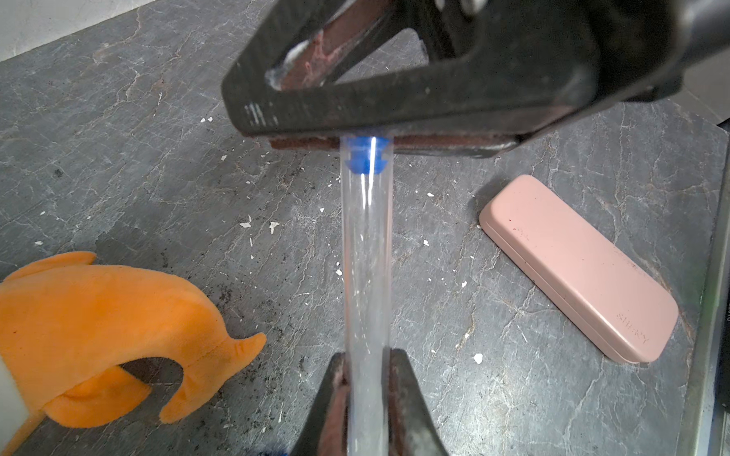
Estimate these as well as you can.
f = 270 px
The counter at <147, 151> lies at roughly 27.2 centimetres from the camera.
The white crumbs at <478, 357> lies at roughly 22.6 centimetres from the camera.
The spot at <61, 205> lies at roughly 24.4 centimetres from the camera.
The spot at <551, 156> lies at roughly 31.7 centimetres from the camera.
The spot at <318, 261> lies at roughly 24.4 centimetres from the camera.
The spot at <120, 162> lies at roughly 26.4 centimetres from the camera.
